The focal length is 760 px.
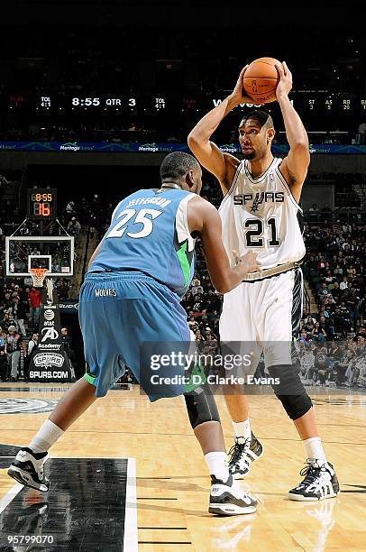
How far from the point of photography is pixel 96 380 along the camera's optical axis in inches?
139

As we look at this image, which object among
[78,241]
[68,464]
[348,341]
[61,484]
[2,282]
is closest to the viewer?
[61,484]

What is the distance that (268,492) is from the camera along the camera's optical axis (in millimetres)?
4113

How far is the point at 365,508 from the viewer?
3.67 m

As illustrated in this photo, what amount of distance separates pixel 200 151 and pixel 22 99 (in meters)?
25.2

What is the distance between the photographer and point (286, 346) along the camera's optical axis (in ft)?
14.0

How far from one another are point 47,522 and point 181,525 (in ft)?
1.88

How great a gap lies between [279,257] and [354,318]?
15.9 m

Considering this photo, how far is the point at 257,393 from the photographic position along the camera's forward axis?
14.5m

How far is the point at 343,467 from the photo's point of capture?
16.8 feet

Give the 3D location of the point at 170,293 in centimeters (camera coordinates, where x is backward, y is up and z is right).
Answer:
(-347, -8, -6)

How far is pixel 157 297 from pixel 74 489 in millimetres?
1302

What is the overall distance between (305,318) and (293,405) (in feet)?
51.7

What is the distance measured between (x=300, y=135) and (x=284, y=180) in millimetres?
310

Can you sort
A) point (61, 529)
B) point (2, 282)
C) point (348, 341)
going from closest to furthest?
point (61, 529) < point (348, 341) < point (2, 282)

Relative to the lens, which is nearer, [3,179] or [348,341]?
[348,341]

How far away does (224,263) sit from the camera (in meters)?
3.55

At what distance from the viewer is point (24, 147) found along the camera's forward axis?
2734cm

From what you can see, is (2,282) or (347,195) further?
(347,195)

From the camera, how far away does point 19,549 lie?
2.71 m

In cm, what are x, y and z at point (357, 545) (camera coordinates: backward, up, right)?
(-288, -102, 66)

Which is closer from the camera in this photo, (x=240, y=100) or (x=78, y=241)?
(x=240, y=100)

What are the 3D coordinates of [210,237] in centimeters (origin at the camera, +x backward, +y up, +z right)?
(-354, 18, 13)
